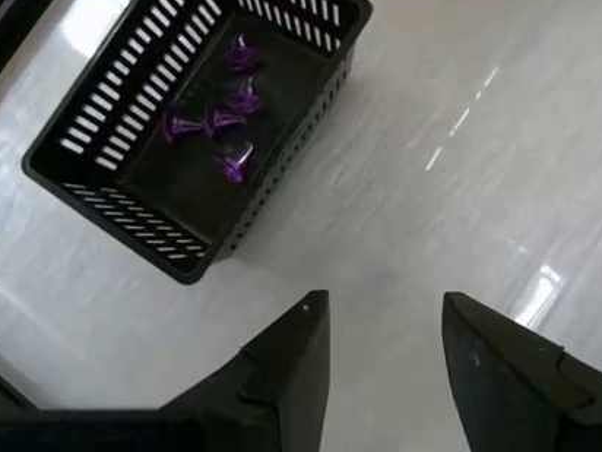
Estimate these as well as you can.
[request] Is the black basket located at x=146, y=187 right of the gripper or left of it?
[reply] left
[request] How much farther forward along the gripper's axis is the black basket located at x=146, y=187 than the fingertips? No need to be exact.
[reply] 17 centimetres
